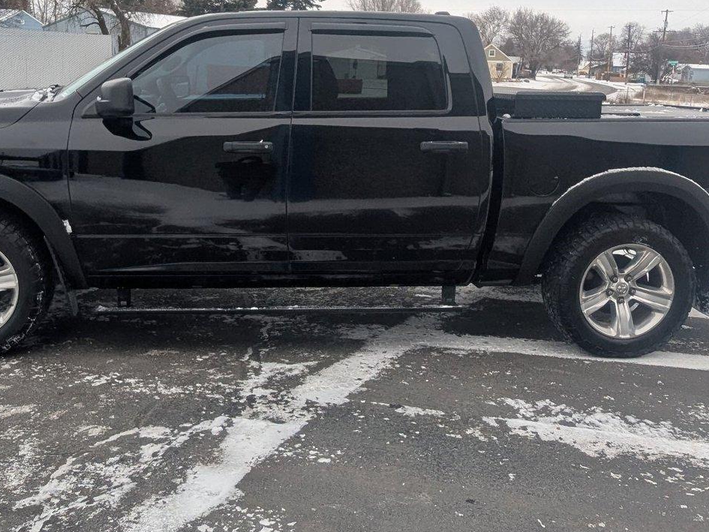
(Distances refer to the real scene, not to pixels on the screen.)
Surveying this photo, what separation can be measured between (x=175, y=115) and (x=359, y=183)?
1061 mm

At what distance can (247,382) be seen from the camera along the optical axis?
3.81 meters

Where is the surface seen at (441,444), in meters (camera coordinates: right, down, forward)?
(0.38, 0.77, 3.29)

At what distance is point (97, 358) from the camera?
13.3 ft

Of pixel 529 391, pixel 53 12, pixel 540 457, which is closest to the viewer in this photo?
pixel 540 457

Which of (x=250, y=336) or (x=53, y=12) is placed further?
(x=53, y=12)

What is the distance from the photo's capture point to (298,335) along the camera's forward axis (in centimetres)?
452

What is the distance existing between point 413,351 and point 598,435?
4.00ft

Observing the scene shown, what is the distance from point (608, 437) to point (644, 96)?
190ft

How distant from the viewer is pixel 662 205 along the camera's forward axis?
4.35m

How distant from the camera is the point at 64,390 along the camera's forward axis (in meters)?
3.64

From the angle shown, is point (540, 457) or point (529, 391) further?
point (529, 391)

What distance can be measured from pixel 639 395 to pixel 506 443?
3.19ft

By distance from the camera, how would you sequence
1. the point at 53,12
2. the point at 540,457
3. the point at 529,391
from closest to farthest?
the point at 540,457
the point at 529,391
the point at 53,12

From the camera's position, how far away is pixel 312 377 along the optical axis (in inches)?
154

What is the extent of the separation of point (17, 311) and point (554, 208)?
2980mm

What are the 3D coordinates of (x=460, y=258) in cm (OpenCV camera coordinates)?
(60, -5, 418)

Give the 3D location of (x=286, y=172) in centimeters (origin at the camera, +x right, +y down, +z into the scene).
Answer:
(-37, -50, 389)

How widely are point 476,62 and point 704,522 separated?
8.20ft

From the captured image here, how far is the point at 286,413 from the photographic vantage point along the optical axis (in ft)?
11.5

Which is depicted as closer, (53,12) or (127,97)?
(127,97)

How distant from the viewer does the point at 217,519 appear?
106 inches

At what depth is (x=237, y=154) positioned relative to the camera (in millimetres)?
3833
